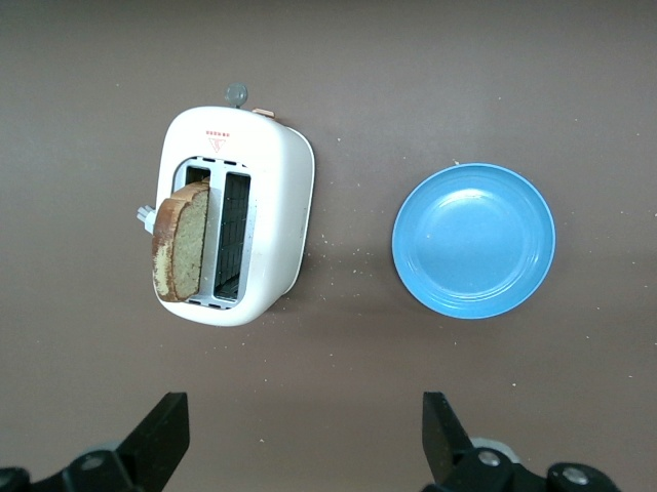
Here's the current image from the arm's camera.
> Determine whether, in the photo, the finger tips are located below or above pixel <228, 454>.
above
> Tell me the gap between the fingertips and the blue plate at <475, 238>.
about 409 millimetres
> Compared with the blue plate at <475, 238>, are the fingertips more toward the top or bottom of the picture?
bottom
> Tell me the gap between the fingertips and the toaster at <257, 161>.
about 267 millimetres
